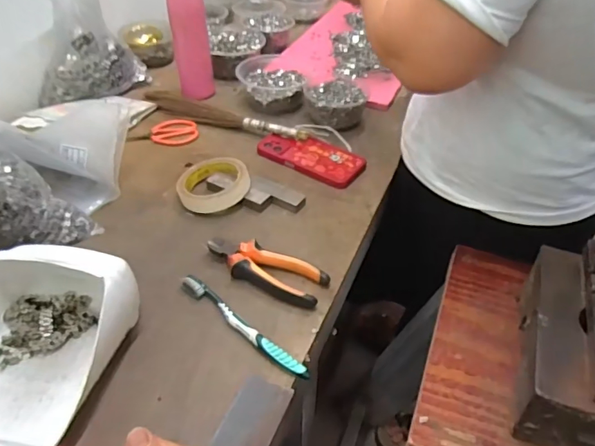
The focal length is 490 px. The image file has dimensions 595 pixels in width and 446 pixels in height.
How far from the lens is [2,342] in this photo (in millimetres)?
498

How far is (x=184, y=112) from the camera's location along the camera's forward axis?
824 mm

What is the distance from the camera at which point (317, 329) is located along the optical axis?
1.739 ft

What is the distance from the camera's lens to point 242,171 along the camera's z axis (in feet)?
2.210

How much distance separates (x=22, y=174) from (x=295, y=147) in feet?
1.219

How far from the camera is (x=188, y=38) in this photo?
2.659 ft

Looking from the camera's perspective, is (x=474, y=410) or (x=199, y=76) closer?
(x=474, y=410)

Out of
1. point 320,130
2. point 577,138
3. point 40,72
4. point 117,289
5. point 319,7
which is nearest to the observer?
point 117,289

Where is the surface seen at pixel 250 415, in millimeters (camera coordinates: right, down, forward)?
(-43, 177, 459)

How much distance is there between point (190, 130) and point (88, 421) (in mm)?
481

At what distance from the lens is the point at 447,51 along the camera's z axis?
1.376 ft

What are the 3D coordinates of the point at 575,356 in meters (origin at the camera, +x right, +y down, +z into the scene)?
(0.266, 0.127, 0.454)

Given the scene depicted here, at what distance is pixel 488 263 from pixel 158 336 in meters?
0.431

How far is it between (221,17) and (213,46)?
0.186 metres

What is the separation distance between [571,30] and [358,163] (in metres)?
0.364

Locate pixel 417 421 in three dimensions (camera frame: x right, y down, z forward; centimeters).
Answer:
(12.1, 20.0, 49.0)

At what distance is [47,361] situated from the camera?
0.490 metres

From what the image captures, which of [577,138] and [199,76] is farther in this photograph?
[199,76]

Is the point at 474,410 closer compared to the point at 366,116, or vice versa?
the point at 474,410

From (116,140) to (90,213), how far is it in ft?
0.330

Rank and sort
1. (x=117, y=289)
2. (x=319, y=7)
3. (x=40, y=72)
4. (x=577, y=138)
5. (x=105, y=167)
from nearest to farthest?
(x=117, y=289) → (x=577, y=138) → (x=105, y=167) → (x=40, y=72) → (x=319, y=7)

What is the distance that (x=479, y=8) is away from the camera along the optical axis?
1.242 feet

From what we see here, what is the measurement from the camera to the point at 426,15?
0.409 meters
